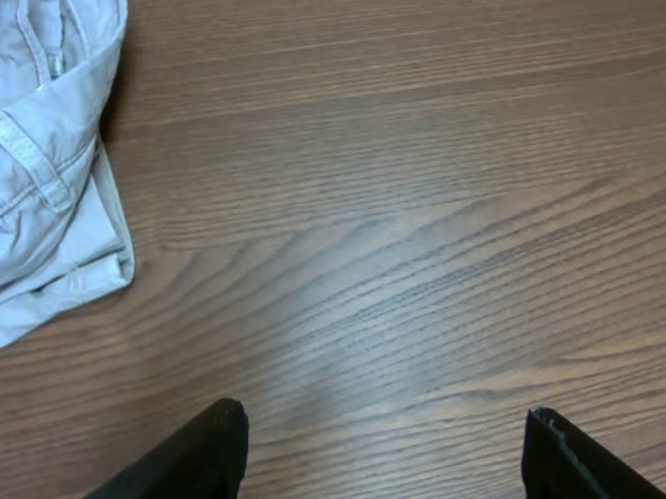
Question: What depth does the camera see point 273,490 at? Roughly is fine.
Answer: 0.30 meters

Question: Which of point 265,27 and point 21,91 is the camera farther from?
Answer: point 265,27

Question: How much distance separates the camera from point 10,343? Roughly is fine.
Answer: 0.31 meters

Question: Is it more than 0.7 meters from the camera to point 136,396? (Y/N)
Answer: N

Question: Tell me the distance from the viewpoint to point 236,225. Roughly is fine.
Answer: 0.34 meters

